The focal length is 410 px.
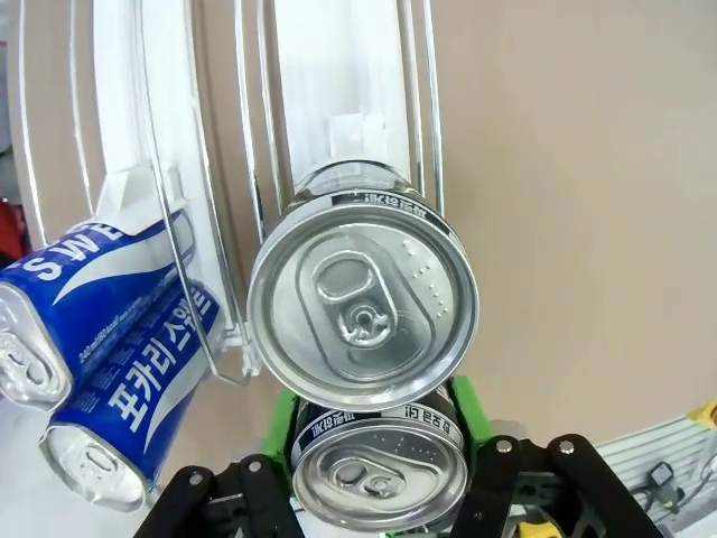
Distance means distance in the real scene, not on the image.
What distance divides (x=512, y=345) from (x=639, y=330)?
115 millimetres

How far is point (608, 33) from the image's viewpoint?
190 millimetres

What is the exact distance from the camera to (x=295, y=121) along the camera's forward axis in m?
0.207

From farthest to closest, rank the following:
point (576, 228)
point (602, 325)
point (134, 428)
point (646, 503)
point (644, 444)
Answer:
point (646, 503)
point (644, 444)
point (602, 325)
point (576, 228)
point (134, 428)

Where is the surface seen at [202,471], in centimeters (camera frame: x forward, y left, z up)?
(9.3, 4.1, -5.1)

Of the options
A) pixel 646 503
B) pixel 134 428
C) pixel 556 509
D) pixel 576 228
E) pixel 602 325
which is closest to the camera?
pixel 556 509

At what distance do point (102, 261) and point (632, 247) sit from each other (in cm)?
31.2

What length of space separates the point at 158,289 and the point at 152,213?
3.8cm

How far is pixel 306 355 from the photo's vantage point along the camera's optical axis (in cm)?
9.8

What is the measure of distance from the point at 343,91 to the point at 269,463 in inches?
7.13

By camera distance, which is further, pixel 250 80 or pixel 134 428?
pixel 250 80

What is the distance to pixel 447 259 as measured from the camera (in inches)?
3.53

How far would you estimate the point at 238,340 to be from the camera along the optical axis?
255mm

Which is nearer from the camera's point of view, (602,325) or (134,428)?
(134,428)

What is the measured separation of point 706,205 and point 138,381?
0.385 meters

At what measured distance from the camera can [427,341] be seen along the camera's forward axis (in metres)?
0.098

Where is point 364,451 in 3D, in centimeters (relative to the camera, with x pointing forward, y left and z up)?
(10.4, -0.2, -4.8)

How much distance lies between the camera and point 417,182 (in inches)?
8.83

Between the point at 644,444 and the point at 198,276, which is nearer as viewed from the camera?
the point at 198,276

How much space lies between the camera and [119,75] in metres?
0.191

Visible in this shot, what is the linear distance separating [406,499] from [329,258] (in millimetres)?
75

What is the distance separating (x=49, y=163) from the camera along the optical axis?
212 millimetres

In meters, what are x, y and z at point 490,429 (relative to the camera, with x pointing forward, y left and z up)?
(0.108, -0.038, -0.045)
